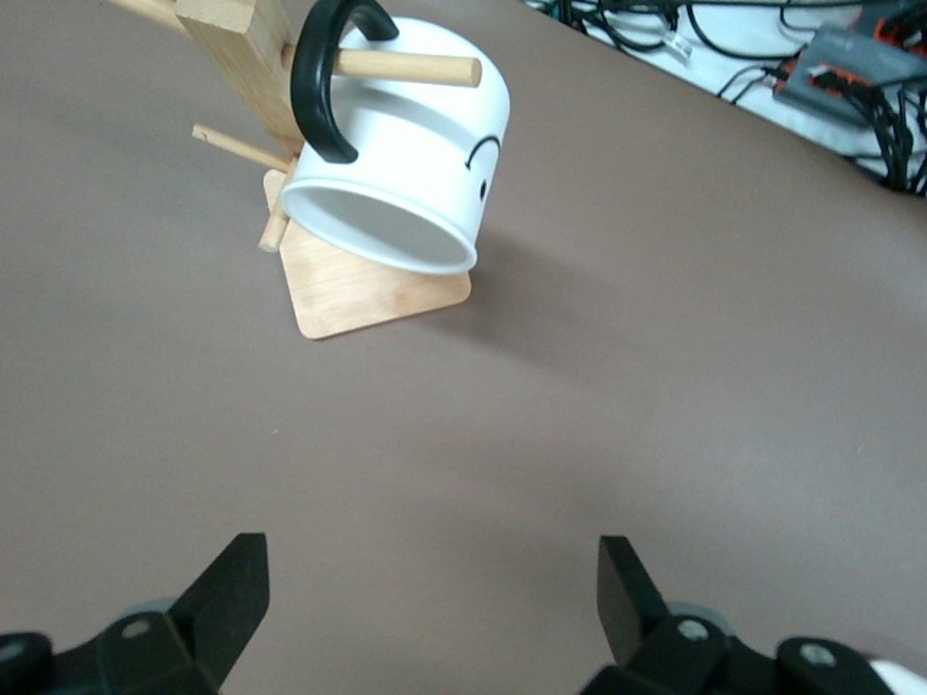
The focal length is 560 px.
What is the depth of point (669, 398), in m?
0.524
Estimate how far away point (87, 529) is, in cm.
50.3
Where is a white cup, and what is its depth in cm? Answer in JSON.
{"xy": [432, 151], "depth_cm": 23.2}
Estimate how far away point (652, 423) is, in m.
0.523
